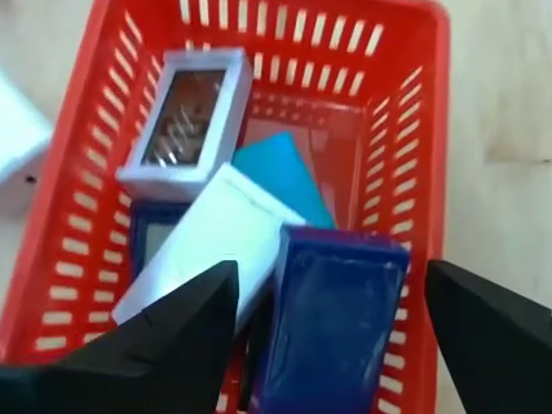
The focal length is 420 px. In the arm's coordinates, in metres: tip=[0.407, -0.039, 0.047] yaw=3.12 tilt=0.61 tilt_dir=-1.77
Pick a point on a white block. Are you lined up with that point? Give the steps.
White block: at (208, 236)
Going straight down, the gripper lands at: (335, 274)
Offset right in the image ≈ -0.035 m
Offset up in the image ≈ 0.013 m
Image right, in the arm's axes = (cos(yaw), sin(yaw)) = (cos(3.12), sin(3.12)) = (-1.000, 0.022)
Image up, in the arm's axes = (-sin(yaw), cos(yaw)) = (-0.022, -1.000)
Move = offset right * image right + offset up * image up = -0.035 * (-1.000, 0.022) + 0.013 * (-0.022, -1.000) = (0.035, -0.014) m
Target = tip + move = (0.407, -0.039) + (0.035, -0.014) = (0.442, -0.053) m
Distance to move = sqrt(0.035^2 + (-0.014)^2) = 0.038 m
Lined up (within 0.02 m)? 0.038 >= 0.02, so no
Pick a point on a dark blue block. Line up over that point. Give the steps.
Dark blue block: at (325, 315)
Going straight down, the gripper lands at: (335, 274)
Offset right in the image ≈ -0.003 m
Offset up in the image ≈ -0.010 m
Image right, in the arm's axes = (cos(yaw), sin(yaw)) = (cos(3.12), sin(3.12)) = (-1.000, 0.022)
Image up, in the arm's axes = (-sin(yaw), cos(yaw)) = (-0.022, -1.000)
Move = offset right * image right + offset up * image up = -0.003 * (-1.000, 0.022) + (-0.010) * (-0.022, -1.000) = (0.003, 0.010) m
Target = tip + move = (0.407, -0.039) + (0.003, 0.010) = (0.410, -0.029) m
Distance to move = sqrt(0.003^2 + 0.010^2) = 0.010 m
Lined up before the move (within 0.02 m)? 0.010 < 0.02, so yes
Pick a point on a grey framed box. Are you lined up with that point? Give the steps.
Grey framed box: at (188, 119)
Going straight down, the gripper lands at: (335, 274)
Offset right in the image ≈ -0.046 m
Offset up in the image ≈ 0.058 m
Image right, in the arm's axes = (cos(yaw), sin(yaw)) = (cos(3.12), sin(3.12)) = (-1.000, 0.022)
Image up, in the arm's axes = (-sin(yaw), cos(yaw)) = (-0.022, -1.000)
Move = offset right * image right + offset up * image up = -0.046 * (-1.000, 0.022) + 0.058 * (-0.022, -1.000) = (0.045, -0.059) m
Target = tip + move = (0.407, -0.039) + (0.045, -0.059) = (0.452, -0.098) m
Distance to move = sqrt(0.045^2 + (-0.059)^2) = 0.074 m
Lined up (within 0.02 m)? 0.074 >= 0.02, so no
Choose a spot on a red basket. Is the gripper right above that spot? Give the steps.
Red basket: at (423, 159)
Going straight down, the gripper lands at: (335, 274)
Offset right in the image ≈ 0.030 m
Offset up in the image ≈ 0.037 m
Image right, in the arm's axes = (cos(yaw), sin(yaw)) = (cos(3.12), sin(3.12)) = (-1.000, 0.022)
Image up, in the arm's axes = (-sin(yaw), cos(yaw)) = (-0.022, -1.000)
Move = offset right * image right + offset up * image up = 0.030 * (-1.000, 0.022) + 0.037 * (-0.022, -1.000) = (-0.031, -0.036) m
Target = tip + move = (0.407, -0.039) + (-0.031, -0.036) = (0.376, -0.075) m
Distance to move = sqrt((-0.031)^2 + (-0.036)^2) = 0.048 m
Lined up (within 0.02 m)? 0.048 >= 0.02, so no
